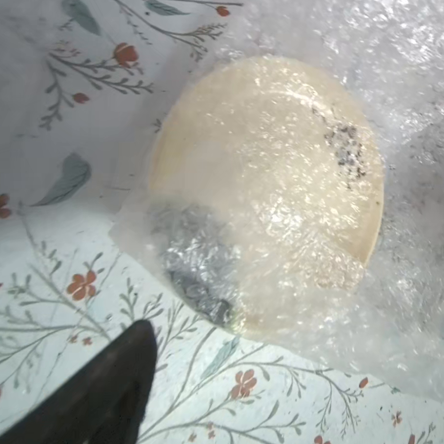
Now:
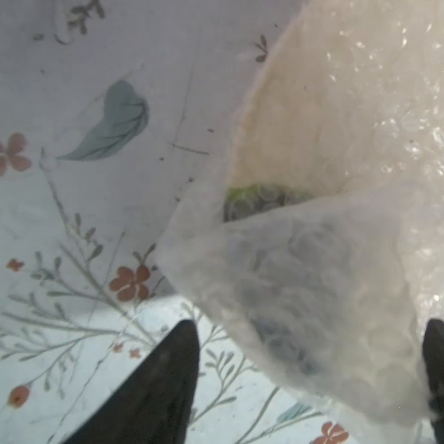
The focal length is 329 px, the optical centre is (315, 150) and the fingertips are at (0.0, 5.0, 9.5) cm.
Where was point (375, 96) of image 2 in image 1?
[224, 139]
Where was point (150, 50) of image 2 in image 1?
[90, 134]
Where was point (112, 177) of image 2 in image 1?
[68, 212]
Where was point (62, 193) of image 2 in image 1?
[33, 228]
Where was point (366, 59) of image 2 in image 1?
[214, 121]
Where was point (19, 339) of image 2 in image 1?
out of view
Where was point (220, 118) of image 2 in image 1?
[137, 166]
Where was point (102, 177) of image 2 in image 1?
[61, 214]
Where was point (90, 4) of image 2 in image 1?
[52, 114]
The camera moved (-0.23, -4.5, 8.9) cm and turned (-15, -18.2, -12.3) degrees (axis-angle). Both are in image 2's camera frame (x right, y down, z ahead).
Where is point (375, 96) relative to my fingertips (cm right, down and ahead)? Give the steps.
Match in image 1: (224, 139)
Lens distortion: small
Without the rotation = (224, 139) rotated by (15, 18.2, 12.3) degrees = (343, 43)
Parallax in y = 43 - 96 = -53 px
Pixels from centre = 43 - 150 = -107 px
Depth = (focal length · move down - pixels from centre · move ahead) / parallax = (329 · (-4.5) - (-107) · 8.9) / (-53) = (-1480.5 - (-952.3)) / (-53) = -528.2 / (-53) = 10.0 cm
Right of the camera = (x - centre x) · depth / focal length = (375 - 315) · 10.0 / 329 = 1.8 cm
Down from the camera = (y - centre y) · depth / focal length = (96 - 150) · 10.0 / 329 = -1.6 cm
Offset = (right, down, depth) - fingertips = (1.8, -1.6, 10.0) - (0.0, 5.0, 9.5) = (1.8, -6.6, 0.5) cm
Between the fingers? no
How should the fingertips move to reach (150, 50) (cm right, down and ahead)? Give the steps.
Match in image 1: (90, 134)
Lens distortion: small
Without the rotation = (90, 134) rotated by (15, 18.2, 12.3) degrees = (227, 19)
Parallax in x = 227 - 150 = 77 px
Pixels from centre = 227 - 315 = -88 px
Depth = (focal length · move right - pixels from centre · move ahead) / parallax = (329 · (-0.23) - (-88) · 8.9) / 77 = (-75.67 - (-783.2)) / 77 = 707.53 / 77 = 9.2 cm
Right of the camera ≈ -4.6 cm
Down from the camera ≈ -2.6 cm
Offset = (right, down, depth) - fingertips = (-4.6, -2.6, 9.2) - (0.0, 5.0, 9.5) = (-4.6, -7.6, -0.3) cm
Between the fingers? no
